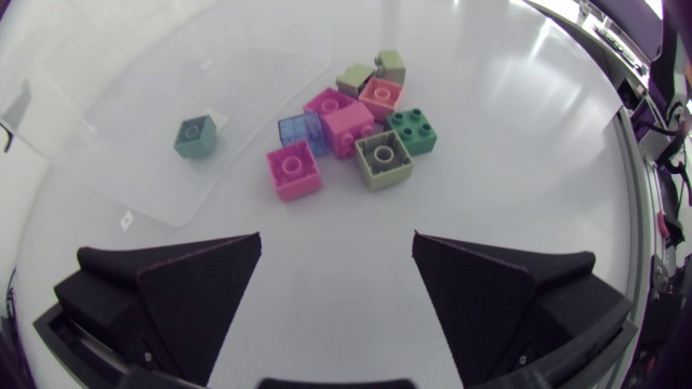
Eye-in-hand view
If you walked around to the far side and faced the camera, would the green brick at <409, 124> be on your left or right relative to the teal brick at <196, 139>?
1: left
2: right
1: left
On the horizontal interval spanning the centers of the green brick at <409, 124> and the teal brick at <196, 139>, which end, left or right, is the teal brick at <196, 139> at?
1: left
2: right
1: left
